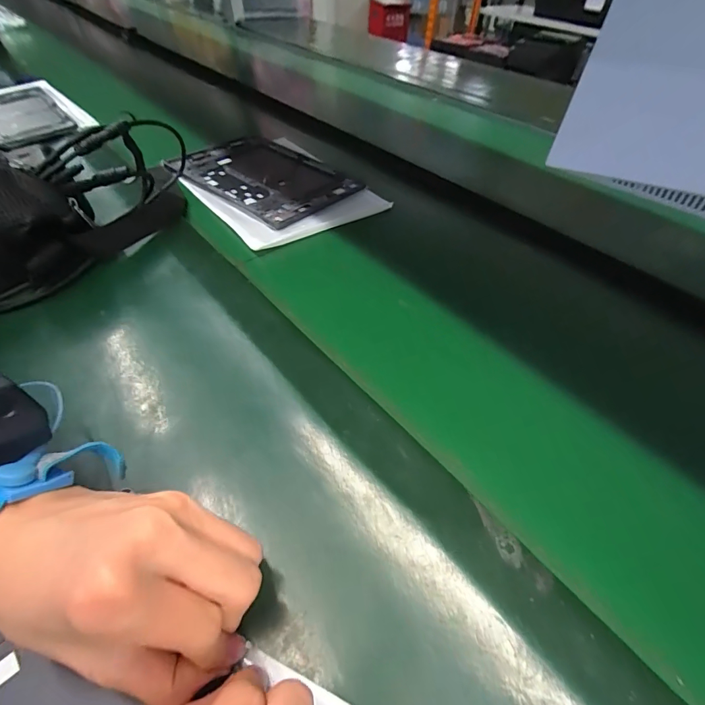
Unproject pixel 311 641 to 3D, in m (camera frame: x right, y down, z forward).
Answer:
(-0.021, 0.153, 0.215)

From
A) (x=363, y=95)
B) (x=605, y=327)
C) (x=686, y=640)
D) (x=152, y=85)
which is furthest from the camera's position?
(x=152, y=85)

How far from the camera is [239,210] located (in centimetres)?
51.4

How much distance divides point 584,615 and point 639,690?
0.035 meters

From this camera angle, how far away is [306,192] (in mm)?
537

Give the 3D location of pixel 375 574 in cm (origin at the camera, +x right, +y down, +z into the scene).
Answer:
(1.3, 12.6, 23.1)

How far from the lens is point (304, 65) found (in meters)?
1.122

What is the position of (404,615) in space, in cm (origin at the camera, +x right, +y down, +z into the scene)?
(2.8, 14.2, 21.8)

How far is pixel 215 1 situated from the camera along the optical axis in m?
1.445

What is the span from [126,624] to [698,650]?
1.028 ft

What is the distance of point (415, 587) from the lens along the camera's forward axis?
0.738ft

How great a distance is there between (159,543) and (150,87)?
1366 millimetres

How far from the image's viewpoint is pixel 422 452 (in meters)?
0.284

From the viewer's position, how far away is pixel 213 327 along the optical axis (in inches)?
14.59

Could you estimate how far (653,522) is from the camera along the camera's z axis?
0.952 feet

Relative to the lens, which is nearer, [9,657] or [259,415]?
[9,657]

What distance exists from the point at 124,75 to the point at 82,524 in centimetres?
137.3

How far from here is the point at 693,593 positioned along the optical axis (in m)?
0.258

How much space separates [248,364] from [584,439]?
0.290 meters

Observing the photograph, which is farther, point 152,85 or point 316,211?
point 152,85

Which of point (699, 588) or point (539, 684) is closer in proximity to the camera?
point (539, 684)

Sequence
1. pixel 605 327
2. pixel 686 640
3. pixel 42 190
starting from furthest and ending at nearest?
pixel 605 327 → pixel 42 190 → pixel 686 640

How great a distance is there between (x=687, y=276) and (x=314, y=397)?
609mm
